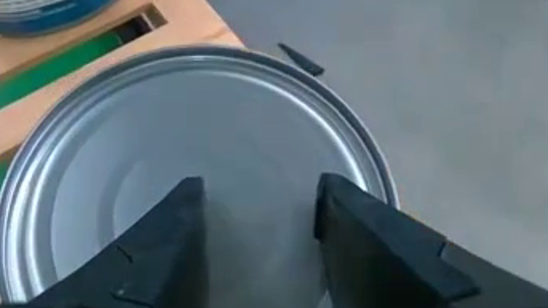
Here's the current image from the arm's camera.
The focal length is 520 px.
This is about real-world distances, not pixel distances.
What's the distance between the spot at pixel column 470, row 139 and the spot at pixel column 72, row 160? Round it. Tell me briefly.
That's roughly 4 feet.
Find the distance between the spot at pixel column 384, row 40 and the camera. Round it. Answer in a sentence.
The camera is 5 feet from the spot at pixel column 384, row 40.
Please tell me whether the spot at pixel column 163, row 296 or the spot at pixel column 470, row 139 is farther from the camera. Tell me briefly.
It's the spot at pixel column 470, row 139.
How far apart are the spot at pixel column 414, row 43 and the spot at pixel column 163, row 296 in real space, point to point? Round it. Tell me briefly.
Around 5 feet, point to point.
